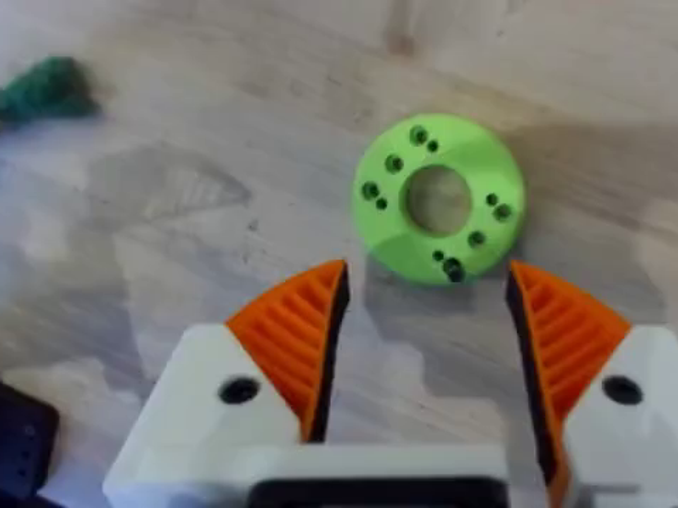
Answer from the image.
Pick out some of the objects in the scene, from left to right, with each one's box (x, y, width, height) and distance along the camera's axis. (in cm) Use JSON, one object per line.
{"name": "green plastic ring", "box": [352, 114, 173, 171], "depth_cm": 27.3}
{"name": "black plastic part", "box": [442, 258, 23, 26], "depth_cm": 27.3}

